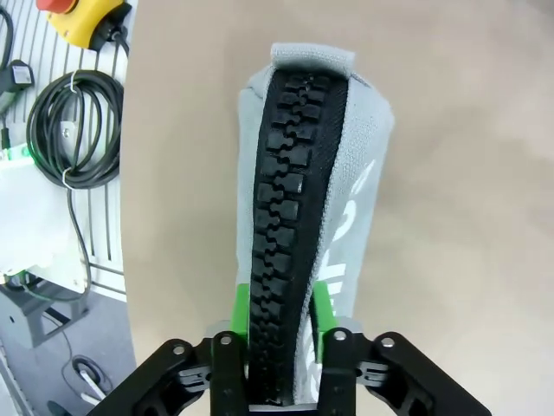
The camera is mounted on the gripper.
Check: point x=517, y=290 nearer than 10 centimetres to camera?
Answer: no
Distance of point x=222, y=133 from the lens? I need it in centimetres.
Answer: 18.0 centimetres
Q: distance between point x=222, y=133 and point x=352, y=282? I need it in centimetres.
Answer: 11.8 centimetres
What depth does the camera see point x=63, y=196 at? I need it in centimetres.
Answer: 34.1 centimetres
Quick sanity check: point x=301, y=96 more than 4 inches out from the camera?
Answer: no
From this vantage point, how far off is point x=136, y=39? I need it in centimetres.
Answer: 17.2 centimetres
